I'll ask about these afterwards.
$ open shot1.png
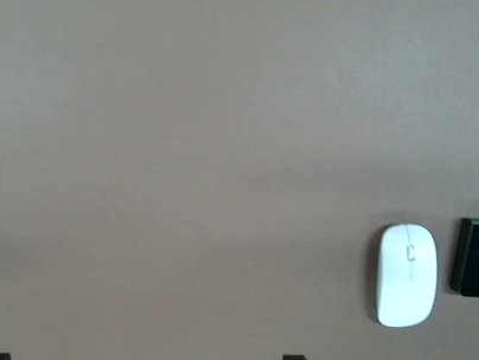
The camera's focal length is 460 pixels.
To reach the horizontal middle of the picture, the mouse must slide left.
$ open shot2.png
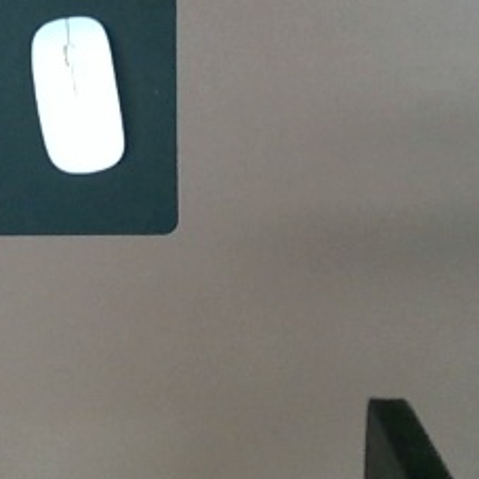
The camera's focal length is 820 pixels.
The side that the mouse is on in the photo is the left.
